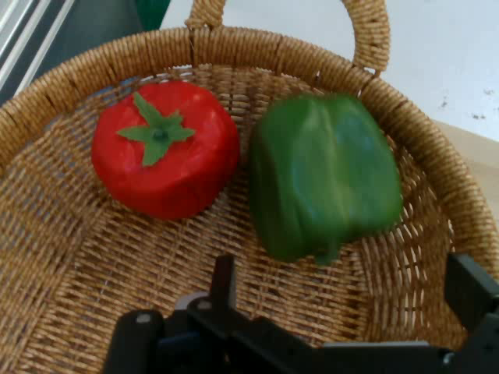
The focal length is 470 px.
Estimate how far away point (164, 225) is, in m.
0.287
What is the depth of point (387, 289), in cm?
26.1
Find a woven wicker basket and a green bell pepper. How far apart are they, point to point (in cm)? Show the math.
Woven wicker basket: at (71, 257), depth ≈ 27.8 cm
Green bell pepper: at (324, 174), depth ≈ 21.4 cm
Offset in the image plane ≈ 14.6 cm
Depth offset = 27.8 - 21.4 = 6.4 cm
Straight-line distance = √(offset in the image plane² + depth offset²) = √(14.6² + 6.4²) = 15.9 cm
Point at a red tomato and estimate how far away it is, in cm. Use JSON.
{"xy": [166, 149], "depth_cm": 23.5}
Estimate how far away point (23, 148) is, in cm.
25.7
